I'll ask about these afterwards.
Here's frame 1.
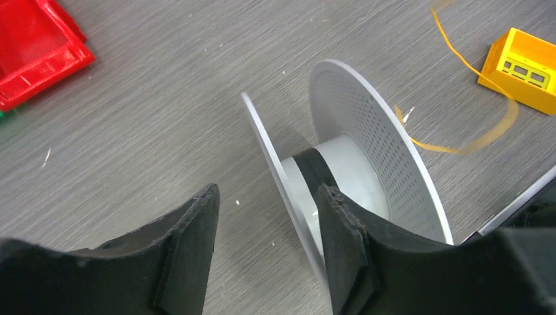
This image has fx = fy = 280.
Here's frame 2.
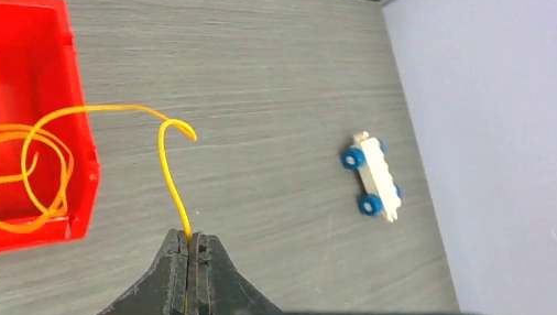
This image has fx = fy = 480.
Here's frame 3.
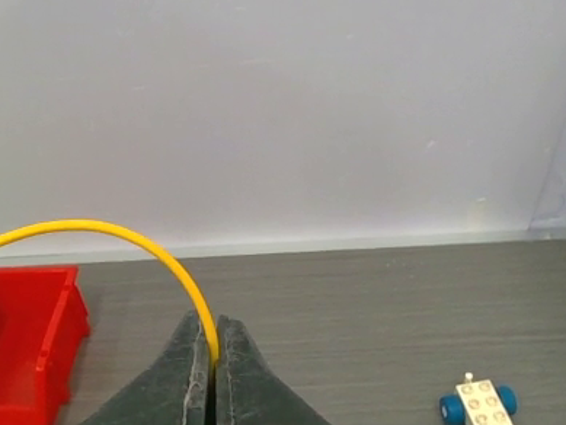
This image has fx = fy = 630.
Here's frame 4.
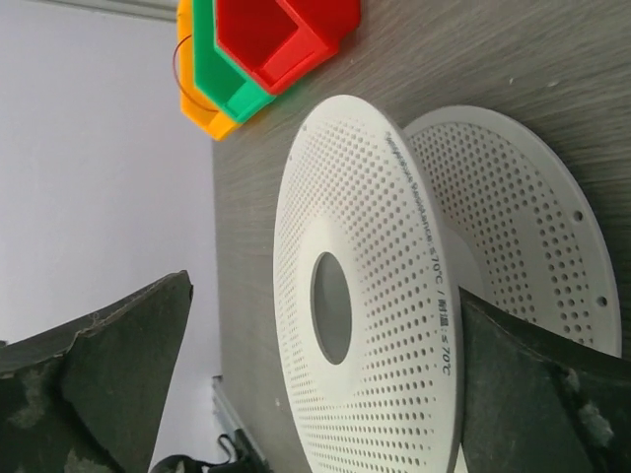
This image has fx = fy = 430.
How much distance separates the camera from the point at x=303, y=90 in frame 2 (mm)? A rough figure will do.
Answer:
Roughly 624 mm.
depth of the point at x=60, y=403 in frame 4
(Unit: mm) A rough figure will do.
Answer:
Roughly 76 mm.
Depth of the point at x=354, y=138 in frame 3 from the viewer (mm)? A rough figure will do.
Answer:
Roughly 723 mm.
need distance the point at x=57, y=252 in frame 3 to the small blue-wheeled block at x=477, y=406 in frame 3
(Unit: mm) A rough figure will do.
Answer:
Roughly 553 mm.
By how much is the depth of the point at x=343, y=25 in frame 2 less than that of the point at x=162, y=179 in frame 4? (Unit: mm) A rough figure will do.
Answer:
109 mm.
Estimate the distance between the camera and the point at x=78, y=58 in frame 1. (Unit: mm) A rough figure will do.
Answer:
Roughly 332 mm.
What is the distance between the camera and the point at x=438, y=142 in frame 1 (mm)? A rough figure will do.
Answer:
Roughly 344 mm.
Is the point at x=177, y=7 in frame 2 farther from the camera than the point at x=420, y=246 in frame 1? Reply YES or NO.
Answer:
YES.
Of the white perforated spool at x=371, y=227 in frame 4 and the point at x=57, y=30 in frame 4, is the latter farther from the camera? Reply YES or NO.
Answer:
YES.
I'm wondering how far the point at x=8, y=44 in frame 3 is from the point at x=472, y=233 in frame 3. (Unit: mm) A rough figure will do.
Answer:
Roughly 575 mm.
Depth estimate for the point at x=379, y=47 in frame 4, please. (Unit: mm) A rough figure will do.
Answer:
Roughly 287 mm.
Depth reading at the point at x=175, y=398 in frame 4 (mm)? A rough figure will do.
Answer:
Roughly 855 mm.
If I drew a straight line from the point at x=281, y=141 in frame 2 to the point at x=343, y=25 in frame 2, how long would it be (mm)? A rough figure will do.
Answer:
Roughly 237 mm.
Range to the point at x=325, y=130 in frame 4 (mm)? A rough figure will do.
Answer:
Roughly 185 mm.
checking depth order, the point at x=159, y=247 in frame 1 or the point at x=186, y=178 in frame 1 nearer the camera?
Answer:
The point at x=159, y=247 in frame 1.
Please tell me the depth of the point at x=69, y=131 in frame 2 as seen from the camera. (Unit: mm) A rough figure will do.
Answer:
Roughly 337 mm.
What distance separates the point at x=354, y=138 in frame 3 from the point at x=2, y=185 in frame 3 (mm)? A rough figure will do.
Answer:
Roughly 433 mm.
